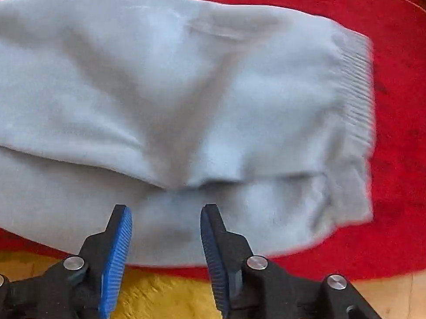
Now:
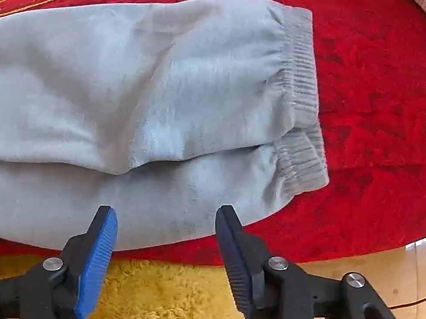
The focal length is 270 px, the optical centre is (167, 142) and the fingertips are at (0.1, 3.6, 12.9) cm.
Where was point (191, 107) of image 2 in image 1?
[253, 126]
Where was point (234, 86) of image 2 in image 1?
[296, 110]
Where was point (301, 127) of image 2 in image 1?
[353, 160]
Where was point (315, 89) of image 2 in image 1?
[370, 123]
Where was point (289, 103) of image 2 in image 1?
[345, 135]
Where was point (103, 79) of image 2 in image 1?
[154, 80]
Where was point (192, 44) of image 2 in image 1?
[257, 57]
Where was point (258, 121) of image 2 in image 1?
[315, 150]
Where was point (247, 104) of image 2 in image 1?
[307, 130]
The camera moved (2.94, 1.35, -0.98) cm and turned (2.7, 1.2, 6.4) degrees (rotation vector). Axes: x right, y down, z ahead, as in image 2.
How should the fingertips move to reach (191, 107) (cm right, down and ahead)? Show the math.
In image 1: (253, 126)
Lens distortion: small
With the camera's turn undone = (253, 126) rotated by (-2.7, -1.2, -6.4) degrees = (245, 130)
Parallax in x = 245 - 191 = 54 px
Pixels from centre = 245 - 167 = 78 px
Depth = (focal length * move right - pixels from centre * move ahead) / parallax = (270 * 2.94 - 78 * (-0.98)) / 54 = (793.8 - (-76.44)) / 54 = 870.24 / 54 = 16.1 cm
Right of the camera = (x - centre x) * depth / focal length = (191 - 167) * 16.1 / 270 = 1.4 cm
Down from the camera = (y - centre y) * depth / focal length = (107 - 142) * 16.1 / 270 = -2.1 cm
From the fingertips = (right, down, depth) - fingertips = (1.4, -2.1, 16.1) - (0.1, 3.6, 12.9) = (1.3, -5.7, 3.2) cm
Between the fingers? no
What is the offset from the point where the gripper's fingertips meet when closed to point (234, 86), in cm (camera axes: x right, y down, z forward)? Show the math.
In image 1: (296, 110)
Lens distortion: too large to triangulate
Depth by eye ≈ 15.8 cm
Right of the camera ≈ 4.1 cm
Down from the camera ≈ -3.4 cm
From the fingertips = (right, down, depth) - fingertips = (4.1, -3.4, 15.8) - (0.1, 3.6, 12.9) = (4.0, -7.0, 2.9) cm
Between the fingers? no
